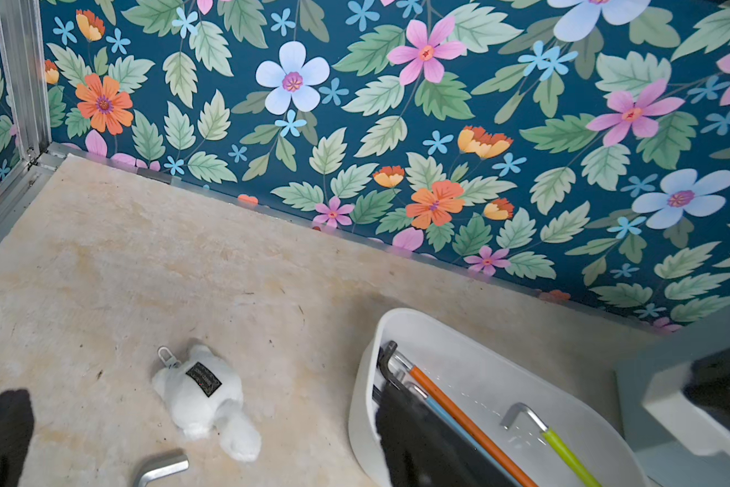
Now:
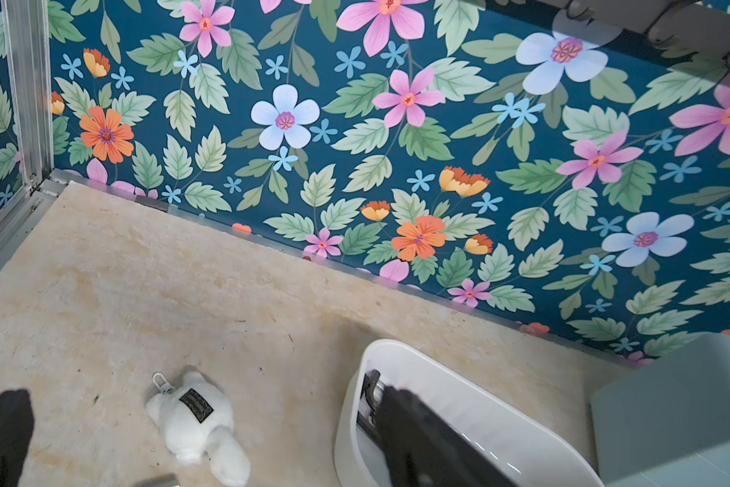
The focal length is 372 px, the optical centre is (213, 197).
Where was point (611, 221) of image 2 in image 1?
[643, 180]
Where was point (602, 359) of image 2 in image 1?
[627, 326]
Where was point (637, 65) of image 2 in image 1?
[684, 3]
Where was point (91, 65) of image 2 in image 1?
[84, 28]
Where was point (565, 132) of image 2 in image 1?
[599, 83]
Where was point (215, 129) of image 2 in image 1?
[217, 94]
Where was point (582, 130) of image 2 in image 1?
[618, 80]
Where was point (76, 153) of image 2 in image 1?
[73, 125]
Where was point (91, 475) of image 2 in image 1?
[96, 451]
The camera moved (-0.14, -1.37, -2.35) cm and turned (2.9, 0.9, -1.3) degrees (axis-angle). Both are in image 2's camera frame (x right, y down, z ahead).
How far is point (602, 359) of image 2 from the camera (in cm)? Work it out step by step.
In image 1: (627, 326)
Lens distortion: small, but non-square pixels can throw off triangulation
Estimated depth ≈ 58.1 cm
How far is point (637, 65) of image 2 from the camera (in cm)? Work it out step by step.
In image 1: (684, 3)
Lens distortion: small, but non-square pixels can throw off triangulation
Estimated depth ≈ 38.8 cm
